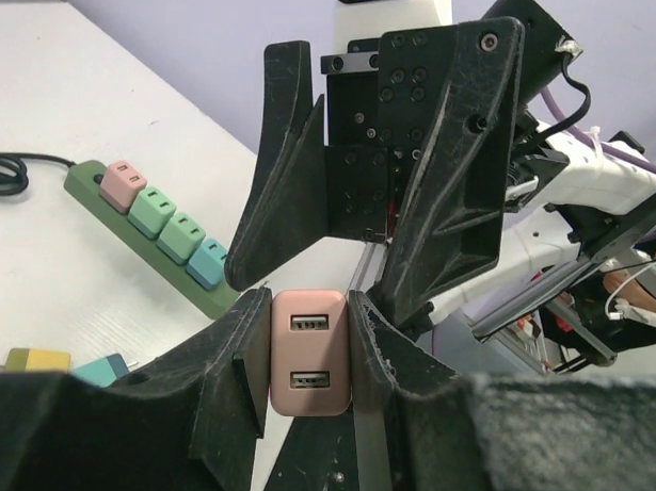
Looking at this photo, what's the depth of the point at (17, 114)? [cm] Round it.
approximately 52 centimeters
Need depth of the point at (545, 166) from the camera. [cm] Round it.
approximately 30 centimeters
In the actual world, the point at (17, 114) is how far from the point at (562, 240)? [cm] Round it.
approximately 68 centimeters
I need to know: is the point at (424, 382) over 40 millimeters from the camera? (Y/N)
Y
